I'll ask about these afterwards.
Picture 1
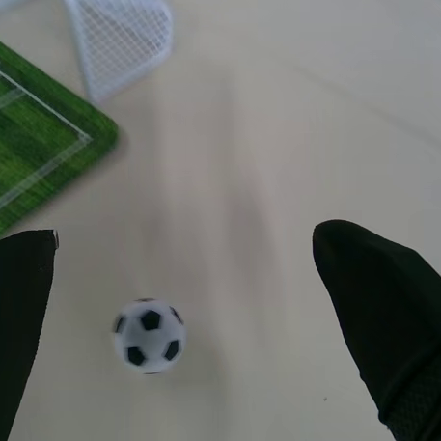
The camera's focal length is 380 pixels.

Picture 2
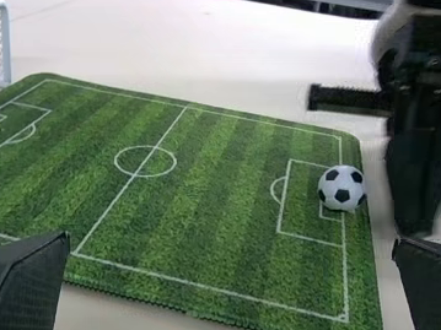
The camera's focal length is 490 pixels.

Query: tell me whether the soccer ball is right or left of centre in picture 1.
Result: left
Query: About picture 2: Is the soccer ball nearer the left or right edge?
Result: right
